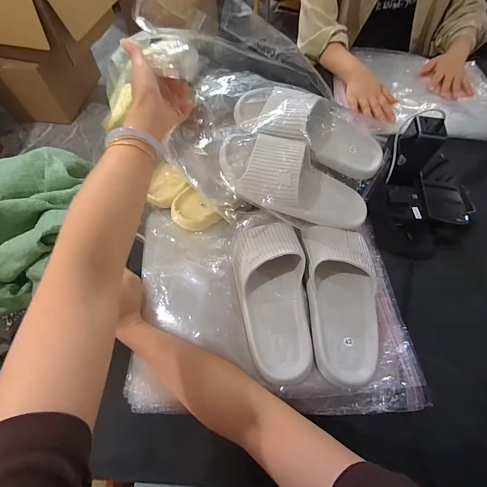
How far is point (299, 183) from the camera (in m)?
0.393
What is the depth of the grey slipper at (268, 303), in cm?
39.6
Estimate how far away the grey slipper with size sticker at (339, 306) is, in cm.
40.1
